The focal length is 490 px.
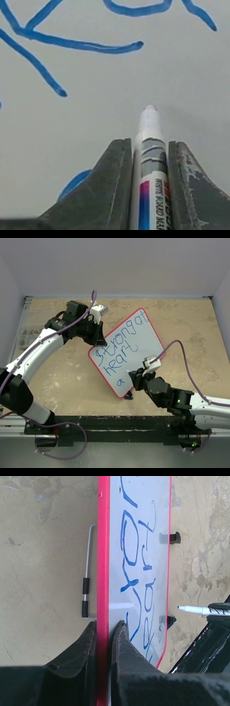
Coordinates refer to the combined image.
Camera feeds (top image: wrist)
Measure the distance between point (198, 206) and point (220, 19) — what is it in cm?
12.6

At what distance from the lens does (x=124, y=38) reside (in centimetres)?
20.3

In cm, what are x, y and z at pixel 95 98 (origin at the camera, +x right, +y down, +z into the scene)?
(-0.8, -0.7, 21.0)

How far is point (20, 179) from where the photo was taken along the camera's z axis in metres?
0.22

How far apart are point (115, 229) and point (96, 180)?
0.03 metres

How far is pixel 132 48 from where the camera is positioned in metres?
0.20

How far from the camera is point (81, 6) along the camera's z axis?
199 mm

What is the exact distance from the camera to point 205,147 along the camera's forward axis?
0.22 metres

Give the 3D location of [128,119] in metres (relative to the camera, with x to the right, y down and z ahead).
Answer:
(0.007, 0.001, 0.212)

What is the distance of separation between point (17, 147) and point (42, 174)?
0.02m

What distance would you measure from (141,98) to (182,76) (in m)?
0.02

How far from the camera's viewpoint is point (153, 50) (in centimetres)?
20.4

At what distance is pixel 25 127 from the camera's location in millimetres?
214

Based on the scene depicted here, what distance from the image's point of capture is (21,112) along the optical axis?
212 millimetres

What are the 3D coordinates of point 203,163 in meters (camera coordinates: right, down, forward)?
(0.040, 0.022, 0.218)

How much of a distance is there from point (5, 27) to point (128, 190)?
11.9cm

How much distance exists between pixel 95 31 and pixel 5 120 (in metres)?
0.05

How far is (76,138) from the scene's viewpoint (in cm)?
21.5
